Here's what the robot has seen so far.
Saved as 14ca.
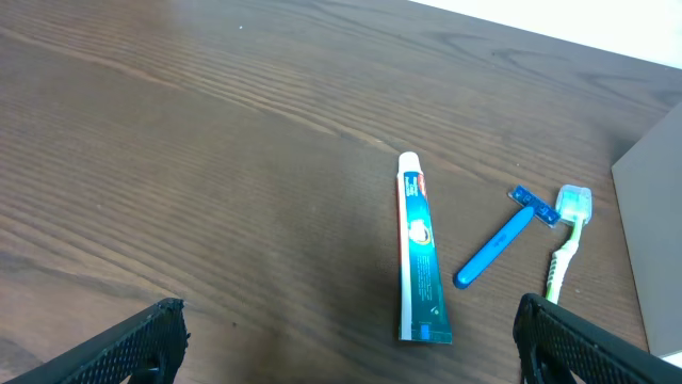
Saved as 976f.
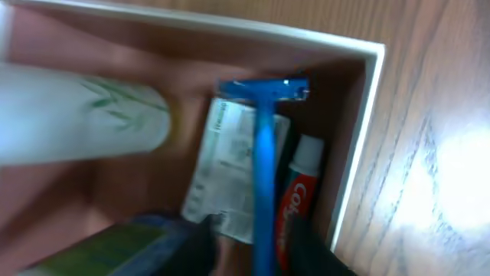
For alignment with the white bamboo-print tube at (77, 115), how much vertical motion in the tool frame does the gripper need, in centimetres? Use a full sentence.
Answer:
In the wrist camera image, the vertical offset of the white bamboo-print tube at (77, 115) from the gripper's pointing line is 3 centimeters up.
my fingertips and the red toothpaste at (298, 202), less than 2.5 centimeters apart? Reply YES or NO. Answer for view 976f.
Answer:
NO
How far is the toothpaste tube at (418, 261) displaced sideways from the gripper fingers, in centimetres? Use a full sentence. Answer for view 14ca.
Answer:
I need to move sideways to line up with the toothpaste tube at (418, 261), and the move is 5 centimeters to the right.
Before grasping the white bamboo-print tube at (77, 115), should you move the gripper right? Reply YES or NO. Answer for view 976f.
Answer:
NO
